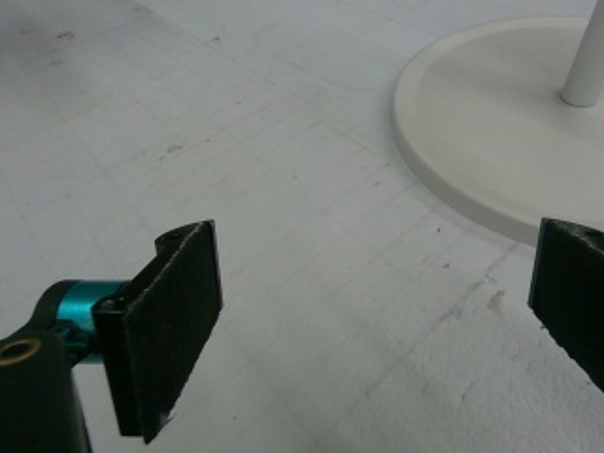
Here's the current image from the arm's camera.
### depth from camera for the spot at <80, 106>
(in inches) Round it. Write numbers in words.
Twelve inches.

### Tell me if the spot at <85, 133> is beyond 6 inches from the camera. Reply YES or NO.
YES.

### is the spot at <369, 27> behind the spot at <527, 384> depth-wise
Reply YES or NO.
YES.

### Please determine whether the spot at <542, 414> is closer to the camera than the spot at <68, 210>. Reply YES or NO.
YES.

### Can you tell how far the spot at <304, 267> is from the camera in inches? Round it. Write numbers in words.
Seven inches.

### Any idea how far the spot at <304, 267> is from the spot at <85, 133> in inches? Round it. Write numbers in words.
Eight inches.

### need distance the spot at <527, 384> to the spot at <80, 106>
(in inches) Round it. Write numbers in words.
Thirteen inches.

